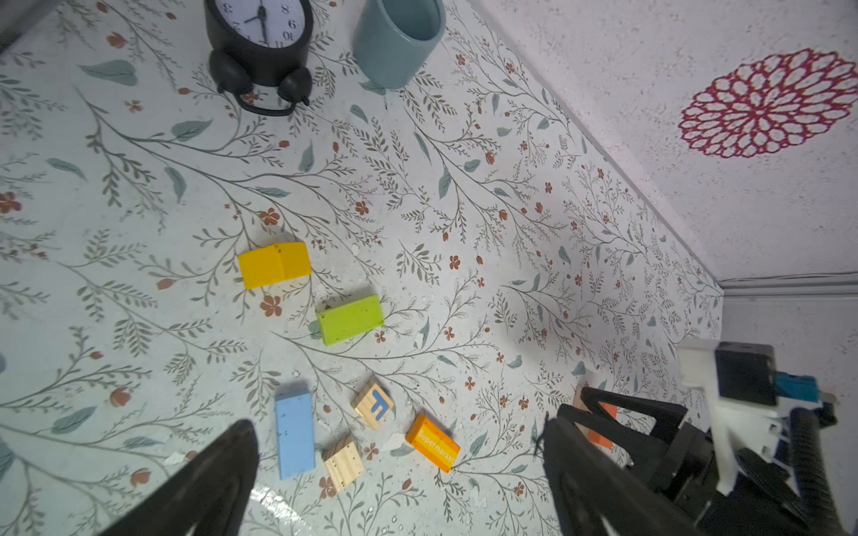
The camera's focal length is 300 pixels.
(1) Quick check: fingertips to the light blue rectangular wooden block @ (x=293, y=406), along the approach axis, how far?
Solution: Around 11.9 centimeters forward.
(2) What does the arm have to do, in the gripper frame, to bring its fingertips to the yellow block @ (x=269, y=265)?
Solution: In the gripper's own frame, the offset from the fingertips to the yellow block @ (x=269, y=265) is 11.0 centimeters to the left, 2.6 centimeters down and 16.6 centimeters forward.
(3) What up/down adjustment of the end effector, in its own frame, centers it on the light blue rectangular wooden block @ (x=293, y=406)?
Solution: It's 12.9 centimeters down in the gripper's frame.
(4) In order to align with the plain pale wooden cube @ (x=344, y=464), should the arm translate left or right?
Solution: I'm going with left.
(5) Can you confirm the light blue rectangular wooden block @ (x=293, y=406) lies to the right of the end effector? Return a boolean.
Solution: False
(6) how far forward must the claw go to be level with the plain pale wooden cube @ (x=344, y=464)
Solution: 10.7 centimeters.
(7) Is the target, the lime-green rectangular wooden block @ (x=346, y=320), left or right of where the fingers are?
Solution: The lime-green rectangular wooden block @ (x=346, y=320)? left.
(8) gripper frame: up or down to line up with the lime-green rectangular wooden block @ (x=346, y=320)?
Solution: It's down in the gripper's frame.
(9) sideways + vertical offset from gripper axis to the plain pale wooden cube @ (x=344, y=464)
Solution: Go 5.2 centimeters to the left and 18.5 centimeters down.
